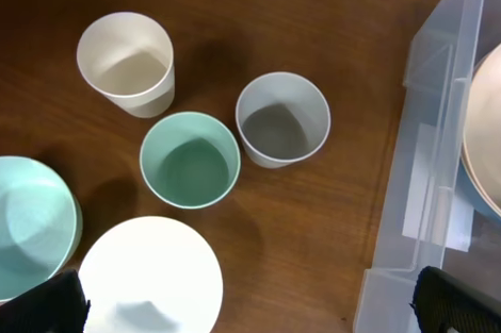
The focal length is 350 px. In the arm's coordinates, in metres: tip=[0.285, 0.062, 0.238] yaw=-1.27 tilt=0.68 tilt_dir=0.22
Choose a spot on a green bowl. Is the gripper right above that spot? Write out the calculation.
Green bowl: at (2, 232)
Going straight down, the gripper lands at: (235, 255)
Error right in the picture ≈ -0.222 m
Error up in the picture ≈ 0.021 m
Picture right, in the arm's axes = (cos(yaw), sin(yaw)) = (cos(-1.27), sin(-1.27)) = (0.296, -0.955)
Picture up, in the arm's axes = (-sin(yaw), cos(yaw)) = (0.955, 0.296)
Move = error right × picture right + error up × picture up = -0.222 × (0.296, -0.955) + 0.021 × (0.955, 0.296) = (-0.046, 0.218) m
Target = tip + move = (0.285, 0.062) + (-0.046, 0.218) = (0.239, 0.280) m
Distance to move = √((-0.046)² + 0.218²) = 0.223 m
Lined up (within 0.02 m)? 0.223 ≥ 0.02, so no
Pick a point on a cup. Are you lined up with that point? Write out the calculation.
Cup: at (281, 106)
Going straight down, the gripper lands at: (235, 255)
Error right in the picture ≈ 0.043 m
Error up in the picture ≈ 0.145 m
Picture right, in the arm's axes = (cos(yaw), sin(yaw)) = (cos(-1.27), sin(-1.27)) = (0.296, -0.955)
Picture up, in the arm's axes = (-sin(yaw), cos(yaw)) = (0.955, 0.296)
Move = error right × picture right + error up × picture up = 0.043 × (0.296, -0.955) + 0.145 × (0.955, 0.296) = (0.151, 0.002) m
Target = tip + move = (0.285, 0.062) + (0.151, 0.002) = (0.436, 0.064) m
Distance to move = √(0.151² + 0.002²) = 0.151 m
Lined up (within 0.02 m)? 0.151 ≥ 0.02, so no
